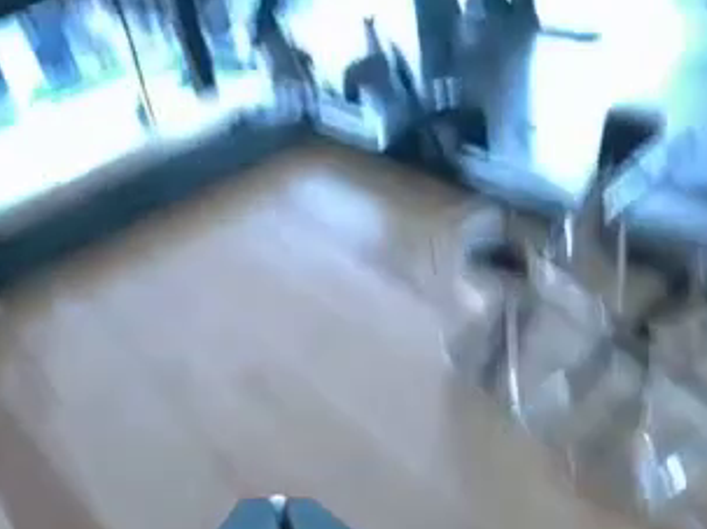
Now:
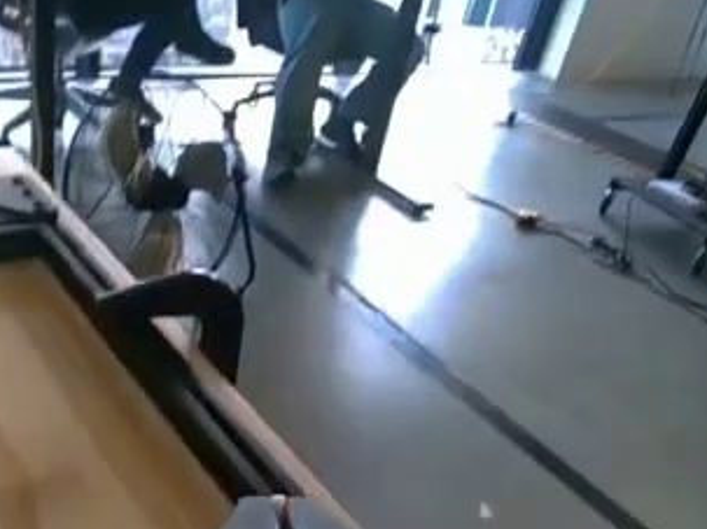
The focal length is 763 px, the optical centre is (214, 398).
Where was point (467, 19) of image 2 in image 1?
out of view
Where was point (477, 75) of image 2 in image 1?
out of view
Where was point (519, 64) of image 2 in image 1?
out of view
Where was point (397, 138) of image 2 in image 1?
out of view
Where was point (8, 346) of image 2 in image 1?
[329, 195]
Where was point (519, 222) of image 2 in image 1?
out of view
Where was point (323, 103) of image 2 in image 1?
out of view
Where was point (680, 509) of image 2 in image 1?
out of view
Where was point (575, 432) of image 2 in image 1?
out of view
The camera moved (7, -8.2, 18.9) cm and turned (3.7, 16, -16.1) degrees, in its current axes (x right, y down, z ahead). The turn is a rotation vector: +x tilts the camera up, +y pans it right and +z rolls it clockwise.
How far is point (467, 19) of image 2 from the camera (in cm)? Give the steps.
Match in image 1: out of view, so can't triangulate
Depth by eye ≈ 449.3 cm
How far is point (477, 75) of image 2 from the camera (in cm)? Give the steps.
Match in image 1: out of view, so can't triangulate
Depth by eye ≈ 490.1 cm
